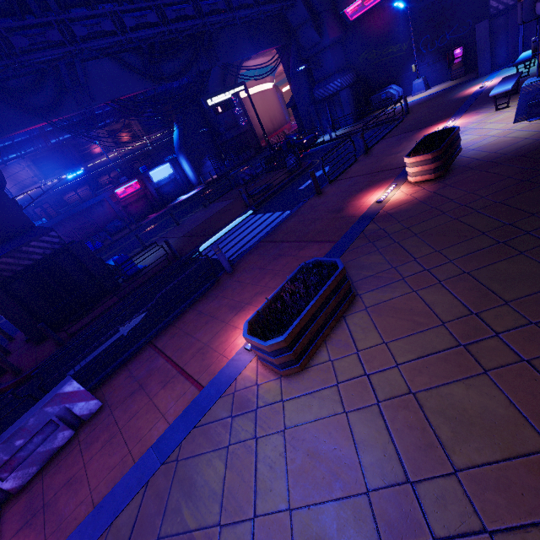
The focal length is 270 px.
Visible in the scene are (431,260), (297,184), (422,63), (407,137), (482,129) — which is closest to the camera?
(431,260)

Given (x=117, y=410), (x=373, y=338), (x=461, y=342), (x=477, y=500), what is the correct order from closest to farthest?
(x=477, y=500), (x=461, y=342), (x=373, y=338), (x=117, y=410)

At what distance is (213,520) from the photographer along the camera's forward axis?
10.6ft

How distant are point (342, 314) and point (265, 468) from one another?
268 cm

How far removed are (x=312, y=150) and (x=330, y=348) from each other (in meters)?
21.6

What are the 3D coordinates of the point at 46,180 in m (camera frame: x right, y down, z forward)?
(-27.92, -11.24, 33.78)

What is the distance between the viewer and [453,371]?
3432 millimetres

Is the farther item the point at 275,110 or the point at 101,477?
the point at 275,110

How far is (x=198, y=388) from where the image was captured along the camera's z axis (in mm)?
5160

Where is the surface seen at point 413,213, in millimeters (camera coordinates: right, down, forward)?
(3710, -1455, 7004)

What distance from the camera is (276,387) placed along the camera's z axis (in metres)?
4.40

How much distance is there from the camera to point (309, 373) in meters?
4.35

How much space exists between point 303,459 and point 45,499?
4646mm

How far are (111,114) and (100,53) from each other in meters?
17.8

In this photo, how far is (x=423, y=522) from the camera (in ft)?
8.13

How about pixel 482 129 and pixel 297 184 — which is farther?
pixel 297 184

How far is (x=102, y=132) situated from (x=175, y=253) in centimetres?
3640

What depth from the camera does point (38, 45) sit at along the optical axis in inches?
451

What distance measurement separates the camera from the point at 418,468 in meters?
2.80

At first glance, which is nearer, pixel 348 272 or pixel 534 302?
pixel 534 302

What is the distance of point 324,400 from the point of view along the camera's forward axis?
12.7 feet

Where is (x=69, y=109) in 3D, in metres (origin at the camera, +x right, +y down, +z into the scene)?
(-11.13, -8.93, 14.99)

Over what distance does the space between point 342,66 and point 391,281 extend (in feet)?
84.8
